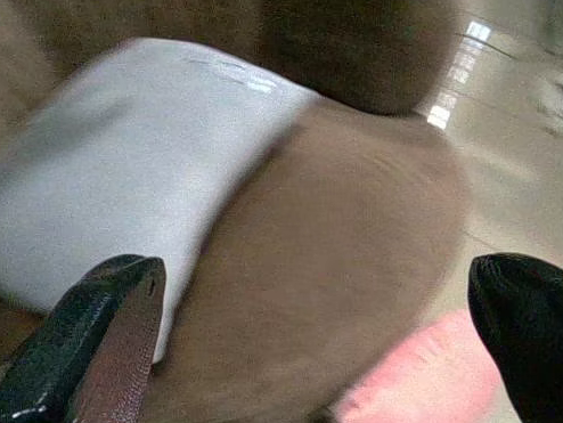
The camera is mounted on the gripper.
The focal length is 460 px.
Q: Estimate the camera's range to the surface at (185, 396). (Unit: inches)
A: 16.9 in
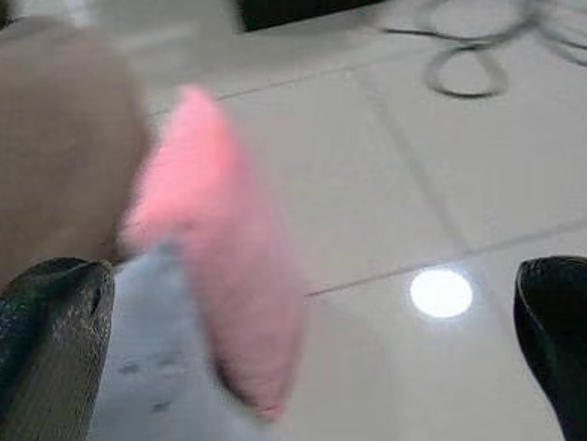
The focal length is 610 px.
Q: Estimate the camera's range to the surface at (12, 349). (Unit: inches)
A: 2.6 in
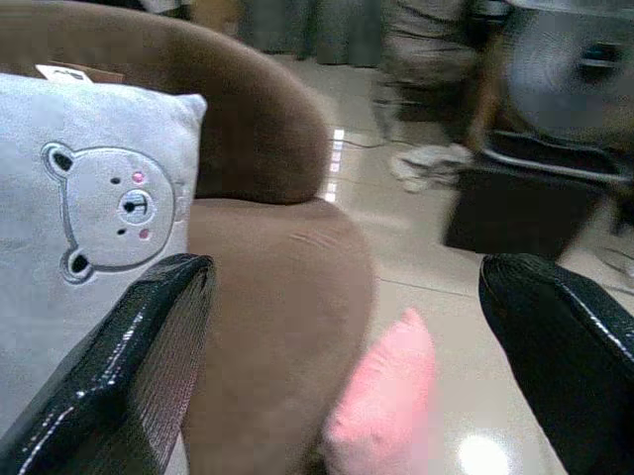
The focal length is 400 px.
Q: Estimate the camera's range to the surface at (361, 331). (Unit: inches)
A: 24.2 in
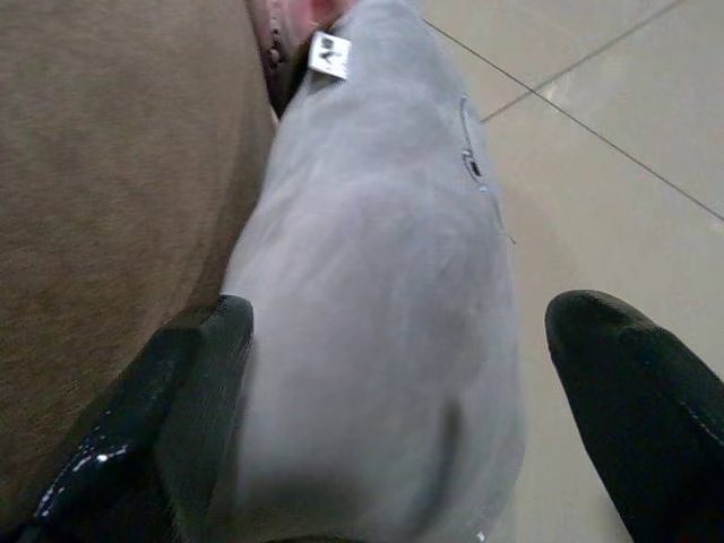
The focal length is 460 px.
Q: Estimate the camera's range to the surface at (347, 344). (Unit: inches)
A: 4.8 in
